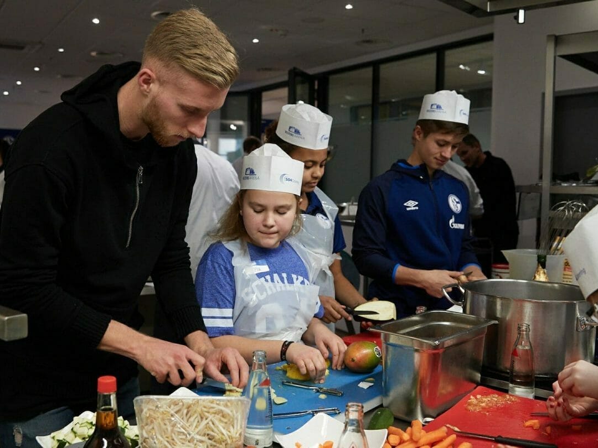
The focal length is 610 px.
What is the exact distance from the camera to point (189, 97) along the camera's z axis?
1379mm

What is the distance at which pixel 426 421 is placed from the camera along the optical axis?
135cm

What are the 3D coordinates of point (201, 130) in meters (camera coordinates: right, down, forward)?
(-0.24, -0.23, 1.48)

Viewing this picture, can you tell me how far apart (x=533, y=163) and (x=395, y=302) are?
431cm

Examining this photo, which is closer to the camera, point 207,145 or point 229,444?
point 229,444

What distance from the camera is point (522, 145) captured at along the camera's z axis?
21.3 ft

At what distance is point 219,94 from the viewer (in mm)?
1434

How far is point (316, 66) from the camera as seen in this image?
993 centimetres

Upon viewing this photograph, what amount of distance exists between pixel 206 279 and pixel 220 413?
2.81 feet

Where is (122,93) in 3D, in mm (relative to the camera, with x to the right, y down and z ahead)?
(-440, -324, 1502)

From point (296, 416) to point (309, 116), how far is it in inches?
51.8

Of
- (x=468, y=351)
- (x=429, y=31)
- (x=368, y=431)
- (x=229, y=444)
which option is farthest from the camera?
(x=429, y=31)

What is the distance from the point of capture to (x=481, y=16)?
2179mm

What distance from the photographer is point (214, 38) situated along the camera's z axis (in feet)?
4.65

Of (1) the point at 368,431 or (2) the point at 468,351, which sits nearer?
(1) the point at 368,431

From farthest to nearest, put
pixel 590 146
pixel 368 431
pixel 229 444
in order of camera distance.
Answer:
pixel 590 146
pixel 368 431
pixel 229 444

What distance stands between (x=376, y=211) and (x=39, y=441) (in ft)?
5.77

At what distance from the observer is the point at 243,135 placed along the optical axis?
12370 millimetres

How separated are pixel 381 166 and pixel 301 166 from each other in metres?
7.06

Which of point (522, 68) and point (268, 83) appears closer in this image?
point (522, 68)

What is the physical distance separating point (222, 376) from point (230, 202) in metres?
1.27

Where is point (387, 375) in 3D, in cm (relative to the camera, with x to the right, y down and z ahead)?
(20, 34, 139)

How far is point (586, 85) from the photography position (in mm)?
5960
